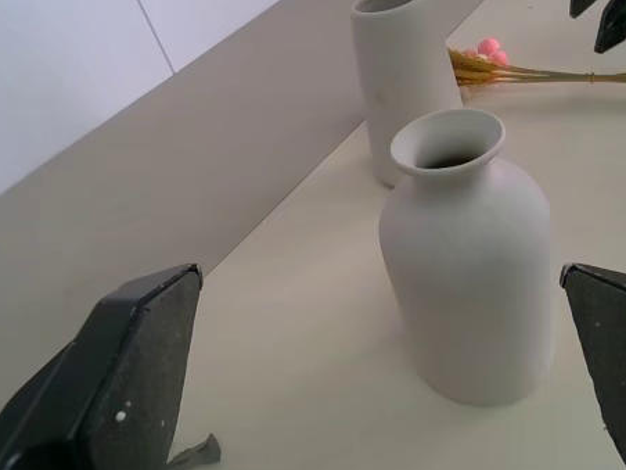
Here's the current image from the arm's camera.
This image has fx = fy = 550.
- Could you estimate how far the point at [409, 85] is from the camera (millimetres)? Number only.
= 380
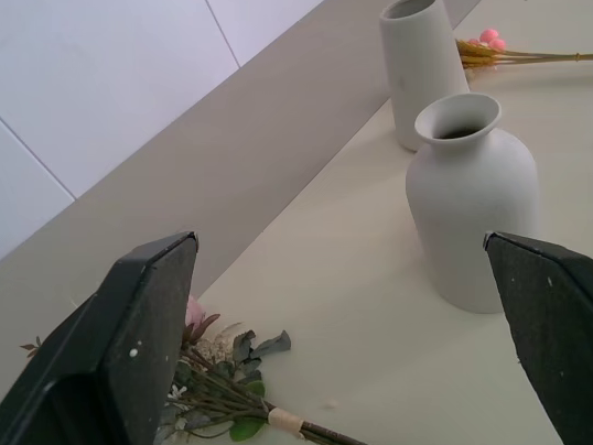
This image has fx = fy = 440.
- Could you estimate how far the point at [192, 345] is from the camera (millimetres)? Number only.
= 345
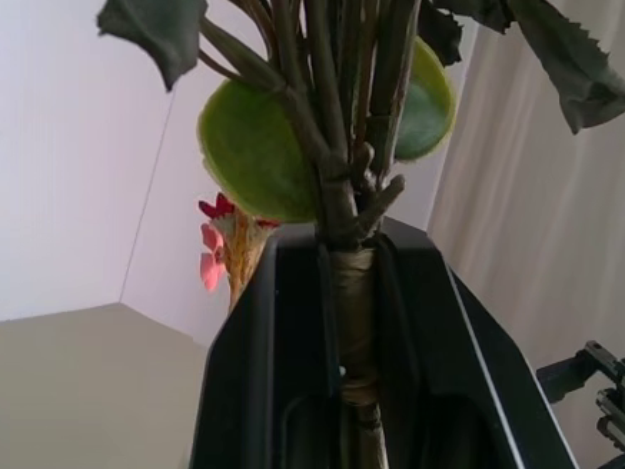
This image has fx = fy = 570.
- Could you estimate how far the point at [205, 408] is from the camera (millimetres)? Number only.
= 65
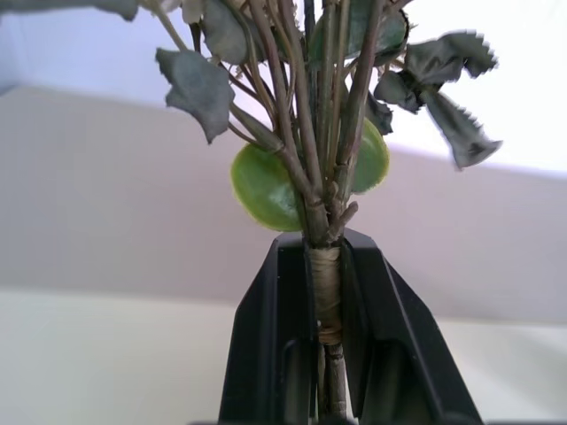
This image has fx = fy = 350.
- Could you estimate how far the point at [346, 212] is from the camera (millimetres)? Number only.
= 85
